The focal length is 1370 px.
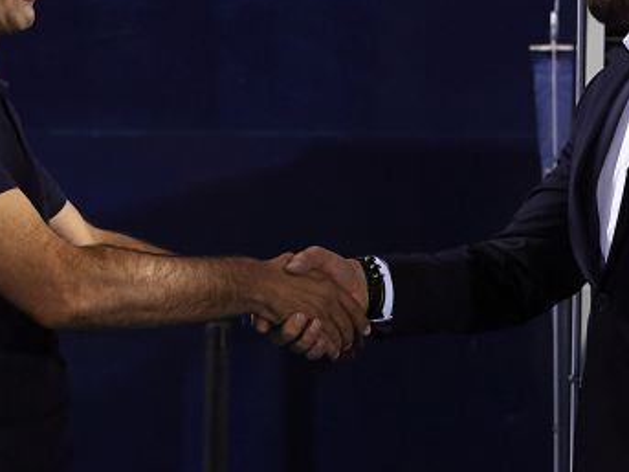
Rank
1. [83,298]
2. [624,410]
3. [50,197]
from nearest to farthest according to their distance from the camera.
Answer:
[624,410] < [83,298] < [50,197]

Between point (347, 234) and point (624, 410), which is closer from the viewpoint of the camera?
point (624, 410)

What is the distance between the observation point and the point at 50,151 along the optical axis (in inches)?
217

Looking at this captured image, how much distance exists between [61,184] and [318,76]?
111 cm

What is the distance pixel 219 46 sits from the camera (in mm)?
5434

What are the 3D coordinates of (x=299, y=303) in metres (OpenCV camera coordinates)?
(-0.03, 0.14, 2.81)

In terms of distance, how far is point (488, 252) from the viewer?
8.46 ft

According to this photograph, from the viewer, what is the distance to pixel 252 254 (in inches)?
214

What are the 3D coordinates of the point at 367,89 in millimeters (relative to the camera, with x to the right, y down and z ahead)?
(211, -581, 5408)

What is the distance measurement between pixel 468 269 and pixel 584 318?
0.83 feet

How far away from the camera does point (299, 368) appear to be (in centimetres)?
546

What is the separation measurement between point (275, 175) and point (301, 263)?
101 inches

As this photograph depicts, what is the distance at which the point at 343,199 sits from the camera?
543 cm

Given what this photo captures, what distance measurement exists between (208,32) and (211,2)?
12cm

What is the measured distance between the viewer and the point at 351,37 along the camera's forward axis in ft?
17.7

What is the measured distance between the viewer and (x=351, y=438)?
549 centimetres

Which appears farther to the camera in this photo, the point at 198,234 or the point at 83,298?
the point at 198,234

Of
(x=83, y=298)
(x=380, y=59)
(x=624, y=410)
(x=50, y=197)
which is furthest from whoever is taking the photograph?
(x=380, y=59)

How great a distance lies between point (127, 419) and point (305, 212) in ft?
3.59

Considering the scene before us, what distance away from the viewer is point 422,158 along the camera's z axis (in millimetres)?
5397

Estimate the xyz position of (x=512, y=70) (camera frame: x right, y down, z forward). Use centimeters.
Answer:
(78, -65, 535)

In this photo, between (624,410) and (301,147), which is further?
(301,147)

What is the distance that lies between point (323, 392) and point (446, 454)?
1.79 ft
